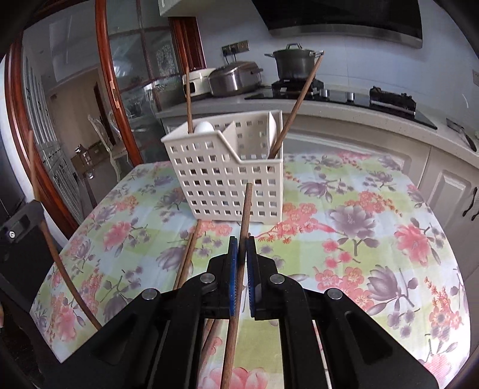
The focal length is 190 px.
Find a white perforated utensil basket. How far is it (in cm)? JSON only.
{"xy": [215, 165], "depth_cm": 22.3}
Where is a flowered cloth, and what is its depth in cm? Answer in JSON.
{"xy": [358, 230], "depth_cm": 23.0}
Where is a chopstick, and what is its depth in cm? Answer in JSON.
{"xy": [275, 149], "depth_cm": 22.8}
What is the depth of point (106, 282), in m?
0.22
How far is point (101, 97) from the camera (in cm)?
338.3
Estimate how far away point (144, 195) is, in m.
0.40
